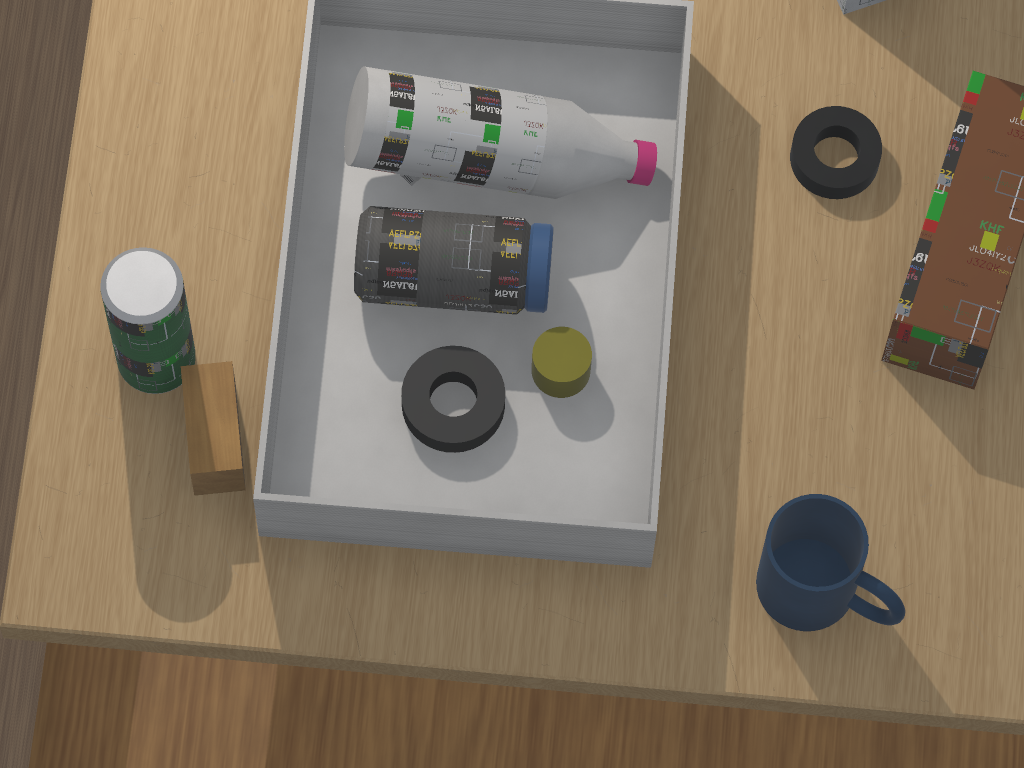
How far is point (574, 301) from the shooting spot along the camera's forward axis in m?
2.58

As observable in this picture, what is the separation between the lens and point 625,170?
2.58m

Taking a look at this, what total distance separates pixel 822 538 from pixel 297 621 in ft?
1.15

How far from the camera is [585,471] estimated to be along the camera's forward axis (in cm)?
253.7

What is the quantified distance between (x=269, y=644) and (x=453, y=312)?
10.32 inches

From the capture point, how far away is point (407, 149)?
8.304 feet

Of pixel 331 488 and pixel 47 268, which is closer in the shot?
pixel 331 488

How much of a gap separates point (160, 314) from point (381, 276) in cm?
16.8

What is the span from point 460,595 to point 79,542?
254mm

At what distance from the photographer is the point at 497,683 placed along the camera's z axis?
2512 mm

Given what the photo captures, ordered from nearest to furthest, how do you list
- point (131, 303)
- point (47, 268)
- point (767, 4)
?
point (131, 303) → point (767, 4) → point (47, 268)

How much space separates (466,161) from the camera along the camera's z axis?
2.54 metres

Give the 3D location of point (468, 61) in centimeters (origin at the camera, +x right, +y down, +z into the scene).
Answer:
(-3.0, -22.4, 264.4)

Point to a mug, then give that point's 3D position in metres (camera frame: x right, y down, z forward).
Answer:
(819,567), at (0.203, 0.121, 2.514)

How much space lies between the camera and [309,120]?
2.62 metres

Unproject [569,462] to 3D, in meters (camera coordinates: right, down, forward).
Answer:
(0.038, 0.052, 2.539)

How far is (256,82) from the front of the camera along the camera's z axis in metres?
2.64

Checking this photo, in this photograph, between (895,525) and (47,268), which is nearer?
(895,525)
